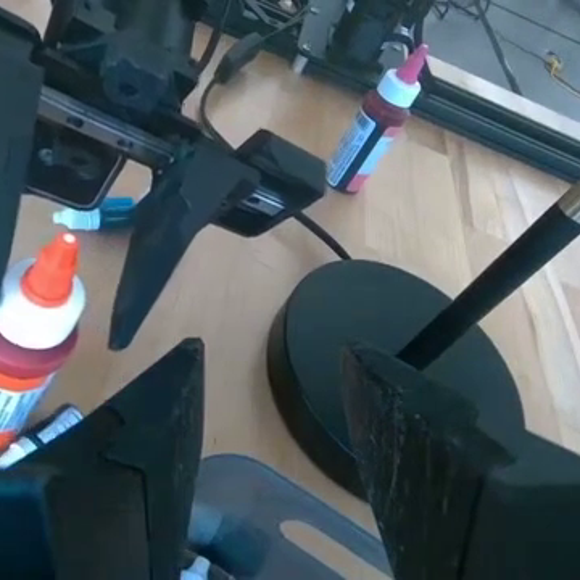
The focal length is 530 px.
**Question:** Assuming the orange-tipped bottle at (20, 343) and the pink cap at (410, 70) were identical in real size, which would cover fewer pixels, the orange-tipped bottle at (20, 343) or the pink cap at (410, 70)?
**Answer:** The pink cap

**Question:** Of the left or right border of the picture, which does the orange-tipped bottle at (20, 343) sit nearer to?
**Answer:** Left

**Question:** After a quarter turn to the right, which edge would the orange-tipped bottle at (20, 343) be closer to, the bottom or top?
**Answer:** Top

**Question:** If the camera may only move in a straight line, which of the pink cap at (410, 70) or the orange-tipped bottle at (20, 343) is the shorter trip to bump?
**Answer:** The orange-tipped bottle

